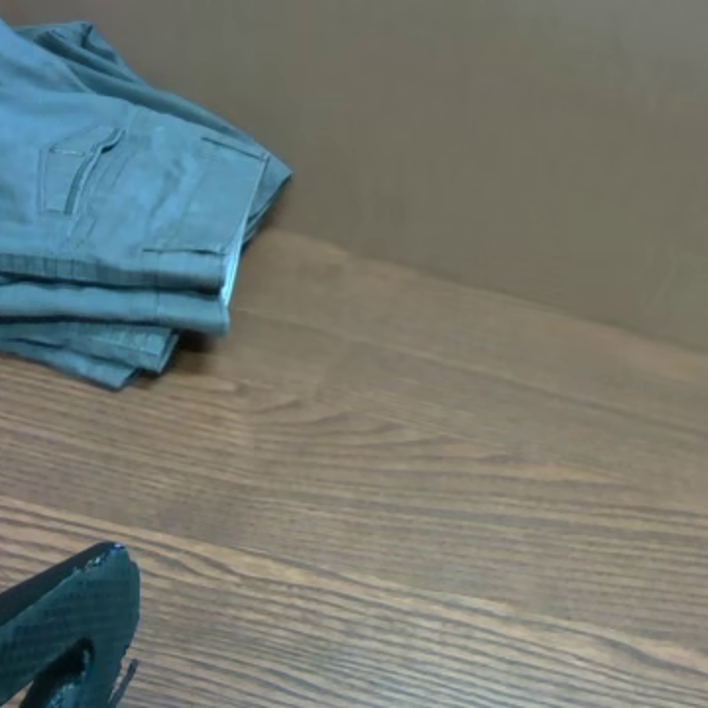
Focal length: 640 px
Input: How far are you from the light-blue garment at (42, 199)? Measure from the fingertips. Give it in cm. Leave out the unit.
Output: 37.8
